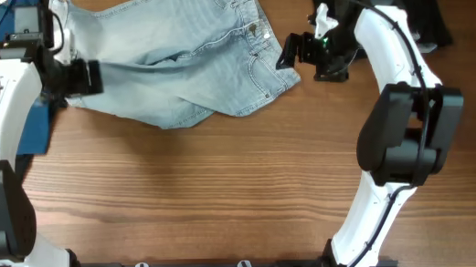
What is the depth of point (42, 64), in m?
0.594
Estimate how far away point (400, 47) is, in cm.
56.9
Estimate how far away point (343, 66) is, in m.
0.831
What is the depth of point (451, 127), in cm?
51.0
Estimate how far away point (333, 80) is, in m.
0.862
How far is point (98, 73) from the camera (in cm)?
77.4
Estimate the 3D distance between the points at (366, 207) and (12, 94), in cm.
50.6
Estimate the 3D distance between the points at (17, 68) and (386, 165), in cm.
49.5
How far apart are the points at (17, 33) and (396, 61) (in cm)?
54.9
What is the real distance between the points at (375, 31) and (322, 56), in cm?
19.1
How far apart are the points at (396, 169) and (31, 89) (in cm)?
49.2
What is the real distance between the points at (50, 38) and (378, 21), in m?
0.508
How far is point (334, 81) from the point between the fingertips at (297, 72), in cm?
8.7
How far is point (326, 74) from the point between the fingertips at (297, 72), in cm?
9.2
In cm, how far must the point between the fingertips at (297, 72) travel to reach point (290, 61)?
9.7
